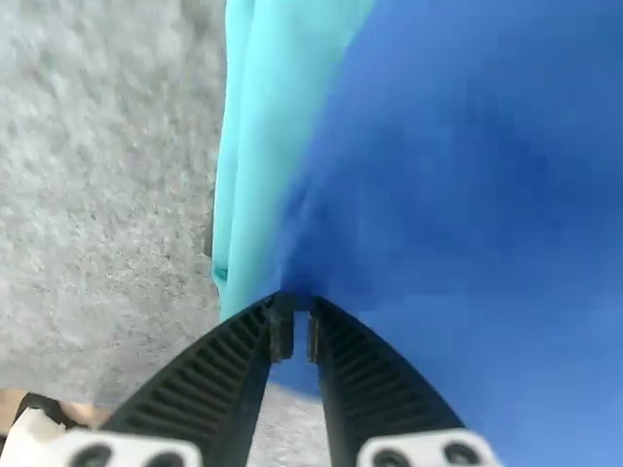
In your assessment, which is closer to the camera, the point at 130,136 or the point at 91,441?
the point at 91,441

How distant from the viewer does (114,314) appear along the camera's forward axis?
0.20 metres

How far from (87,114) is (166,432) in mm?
123

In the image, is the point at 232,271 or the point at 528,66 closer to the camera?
the point at 528,66

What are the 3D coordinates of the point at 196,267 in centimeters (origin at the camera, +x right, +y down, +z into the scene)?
(-5.2, 1.4, 18.4)

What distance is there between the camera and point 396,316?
0.535 feet

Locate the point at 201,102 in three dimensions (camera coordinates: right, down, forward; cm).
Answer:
(-4.1, -4.5, 15.0)

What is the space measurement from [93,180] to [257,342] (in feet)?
0.34

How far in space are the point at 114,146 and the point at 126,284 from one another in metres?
0.06

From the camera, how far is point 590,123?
129 millimetres

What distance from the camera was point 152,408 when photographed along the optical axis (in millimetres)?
85

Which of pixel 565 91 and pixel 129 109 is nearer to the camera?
pixel 565 91

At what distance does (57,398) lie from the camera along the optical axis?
0.789 ft

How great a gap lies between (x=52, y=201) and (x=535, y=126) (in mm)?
178

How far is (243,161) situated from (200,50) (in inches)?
1.73

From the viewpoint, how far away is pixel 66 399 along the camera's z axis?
24.0 centimetres

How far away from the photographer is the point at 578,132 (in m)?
0.13

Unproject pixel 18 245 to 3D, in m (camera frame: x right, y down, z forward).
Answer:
(-0.131, 0.005, 0.190)

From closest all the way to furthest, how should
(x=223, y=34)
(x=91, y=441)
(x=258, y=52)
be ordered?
(x=91, y=441)
(x=258, y=52)
(x=223, y=34)

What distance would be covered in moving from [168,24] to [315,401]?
0.17 meters

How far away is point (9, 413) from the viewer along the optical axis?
0.26 metres

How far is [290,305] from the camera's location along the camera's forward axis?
0.426 feet

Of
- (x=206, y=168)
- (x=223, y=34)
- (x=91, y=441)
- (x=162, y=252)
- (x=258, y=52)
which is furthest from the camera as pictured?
(x=162, y=252)
